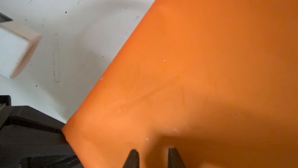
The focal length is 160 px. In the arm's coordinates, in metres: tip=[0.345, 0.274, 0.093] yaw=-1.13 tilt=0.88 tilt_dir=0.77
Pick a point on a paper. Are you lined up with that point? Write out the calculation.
Paper: at (243, 48)
Going straight down, the gripper lands at: (155, 156)
Gap right in the image ≈ 0.058 m
Gap up in the image ≈ 0.055 m
Image right, in the arm's axes = (cos(yaw), sin(yaw)) = (cos(-1.13), sin(-1.13)) = (0.427, -0.904)
Image up, in the arm's axes = (-sin(yaw), cos(yaw)) = (0.904, 0.427)
Move = gap right × image right + gap up × image up = 0.058 × (0.427, -0.904) + 0.055 × (0.904, 0.427) = (0.074, -0.029) m
Target = tip + move = (0.345, 0.274) + (0.074, -0.029) = (0.419, 0.245) m
Distance to move = √(0.074² + (-0.029)²) = 0.079 m
Lined up (within 0.02 m)? 0.079 ≥ 0.02, so no
